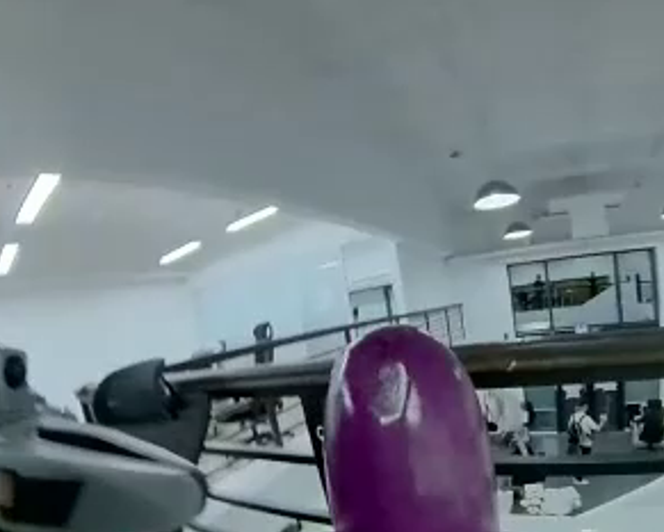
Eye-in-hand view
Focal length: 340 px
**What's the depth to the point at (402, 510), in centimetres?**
8.6 cm

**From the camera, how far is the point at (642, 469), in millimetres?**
343 mm

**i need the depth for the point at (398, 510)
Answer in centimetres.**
8.6 cm

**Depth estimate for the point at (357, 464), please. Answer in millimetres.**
96 mm

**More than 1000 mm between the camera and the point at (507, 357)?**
no

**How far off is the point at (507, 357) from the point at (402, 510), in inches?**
19.5 in

